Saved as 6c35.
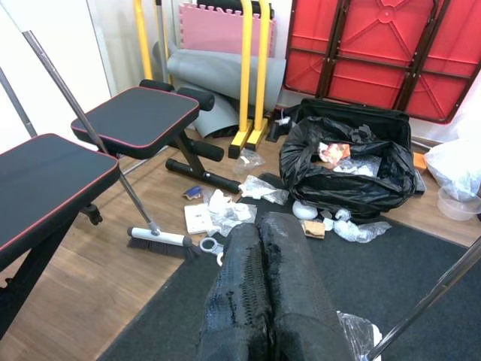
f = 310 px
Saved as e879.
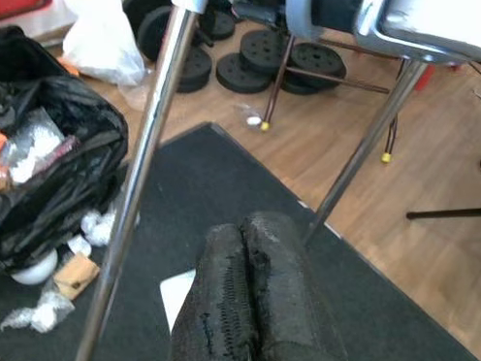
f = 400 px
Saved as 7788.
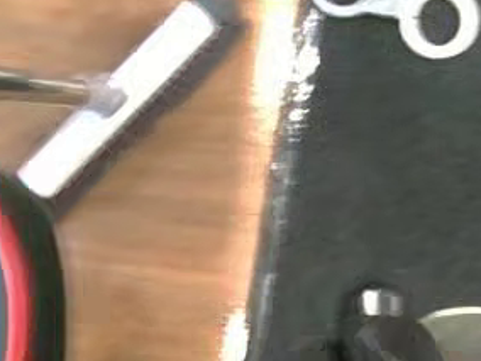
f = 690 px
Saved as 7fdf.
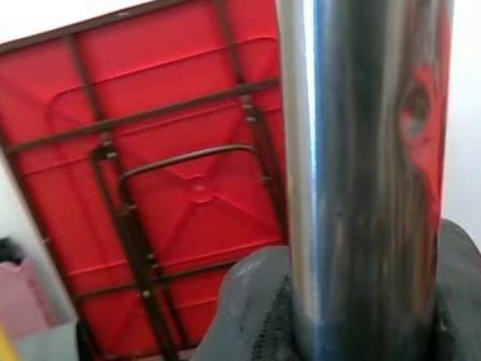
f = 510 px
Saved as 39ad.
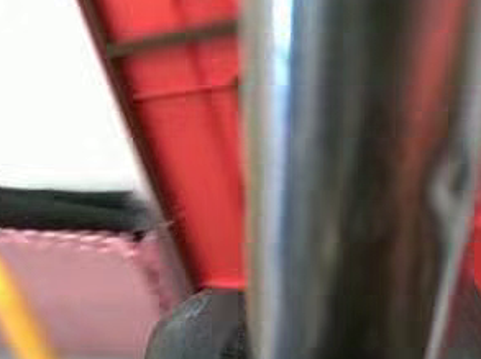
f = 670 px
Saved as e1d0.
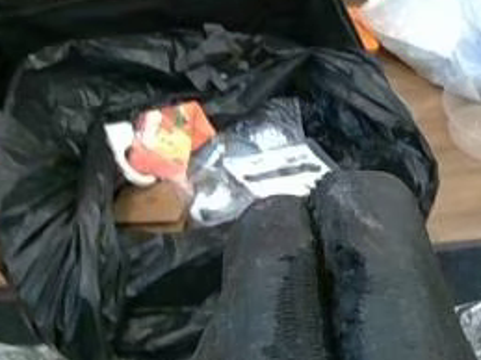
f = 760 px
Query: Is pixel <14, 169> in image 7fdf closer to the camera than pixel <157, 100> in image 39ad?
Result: No.
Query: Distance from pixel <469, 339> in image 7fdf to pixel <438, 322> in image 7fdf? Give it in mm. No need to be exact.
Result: 5 mm.
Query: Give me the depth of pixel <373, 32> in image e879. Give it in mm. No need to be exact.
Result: 209 mm.
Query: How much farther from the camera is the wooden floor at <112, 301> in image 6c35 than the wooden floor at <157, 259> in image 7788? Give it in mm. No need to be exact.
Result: 234 mm.
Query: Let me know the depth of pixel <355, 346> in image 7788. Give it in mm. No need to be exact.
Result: 81 mm.
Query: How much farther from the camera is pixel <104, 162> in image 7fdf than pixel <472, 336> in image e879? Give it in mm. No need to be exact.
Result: 195 mm.
